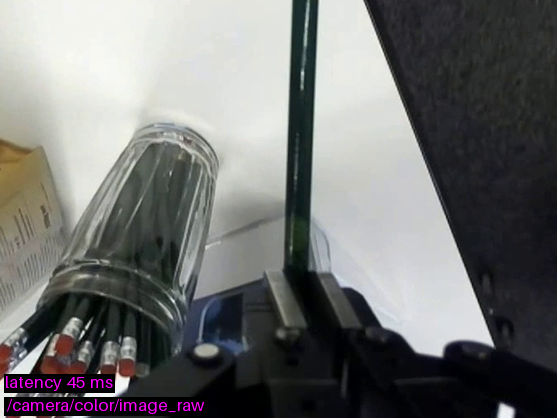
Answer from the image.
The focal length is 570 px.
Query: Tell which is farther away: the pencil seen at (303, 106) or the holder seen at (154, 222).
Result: Depth comparison of the pencil seen at (303, 106) and the holder seen at (154, 222): the farther is the holder.
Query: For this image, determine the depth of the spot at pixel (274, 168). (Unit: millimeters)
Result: The spot at pixel (274, 168) has a depth from the camera of 385 mm.
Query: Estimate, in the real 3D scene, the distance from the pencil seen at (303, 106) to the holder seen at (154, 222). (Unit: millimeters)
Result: The Euclidean distance from the pencil seen at (303, 106) to the holder seen at (154, 222) measures 156 mm.
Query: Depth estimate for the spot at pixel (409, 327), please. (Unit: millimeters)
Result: Judging by eye, the spot at pixel (409, 327) is 482 mm from the camera.
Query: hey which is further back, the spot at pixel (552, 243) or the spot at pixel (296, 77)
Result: Between the spot at pixel (552, 243) and the spot at pixel (296, 77), the greater distance from the camera belongs to the spot at pixel (552, 243).
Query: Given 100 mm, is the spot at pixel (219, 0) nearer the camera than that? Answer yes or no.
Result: no
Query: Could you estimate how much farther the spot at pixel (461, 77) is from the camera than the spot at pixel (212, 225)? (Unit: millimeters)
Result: Relative to the camera, the spot at pixel (461, 77) is deeper than the spot at pixel (212, 225) by 723 mm.
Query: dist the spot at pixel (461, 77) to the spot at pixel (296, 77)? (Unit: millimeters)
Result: Going straight from the spot at pixel (461, 77) to the spot at pixel (296, 77) covers 1056 mm.
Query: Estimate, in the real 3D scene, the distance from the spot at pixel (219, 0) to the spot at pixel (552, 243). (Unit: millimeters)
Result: The spot at pixel (219, 0) and the spot at pixel (552, 243) are 1296 mm apart.
